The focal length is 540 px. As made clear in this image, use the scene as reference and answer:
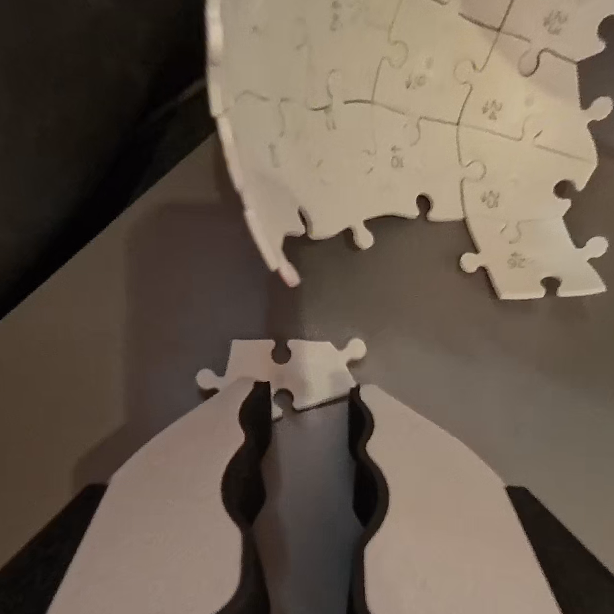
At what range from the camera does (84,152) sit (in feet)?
0.531

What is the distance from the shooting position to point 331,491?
0.455ft

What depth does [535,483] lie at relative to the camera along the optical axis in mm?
141

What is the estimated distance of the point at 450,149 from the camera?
166 mm

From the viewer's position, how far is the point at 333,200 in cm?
14.9

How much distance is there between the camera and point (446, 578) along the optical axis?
0.069 m

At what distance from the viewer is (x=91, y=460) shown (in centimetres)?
14.0

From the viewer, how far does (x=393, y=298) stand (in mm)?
162
